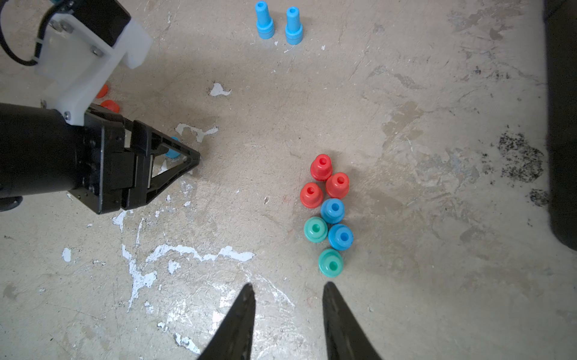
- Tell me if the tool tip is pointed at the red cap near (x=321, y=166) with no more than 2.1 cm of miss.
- No.
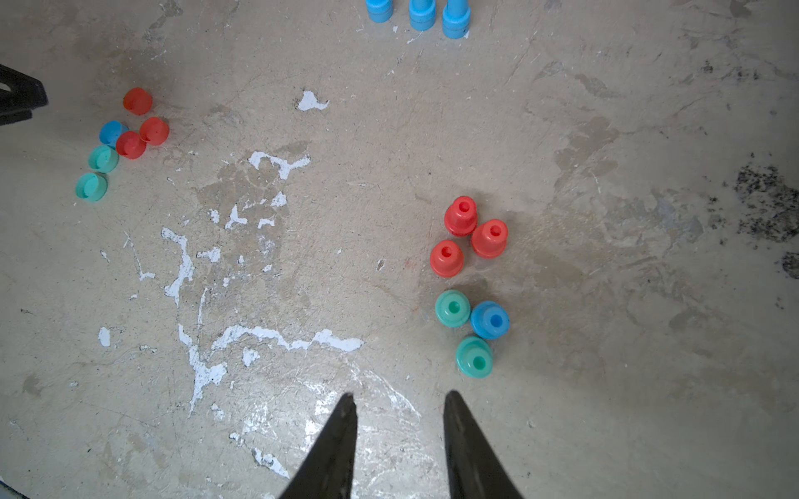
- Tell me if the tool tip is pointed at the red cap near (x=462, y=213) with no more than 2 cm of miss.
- No.
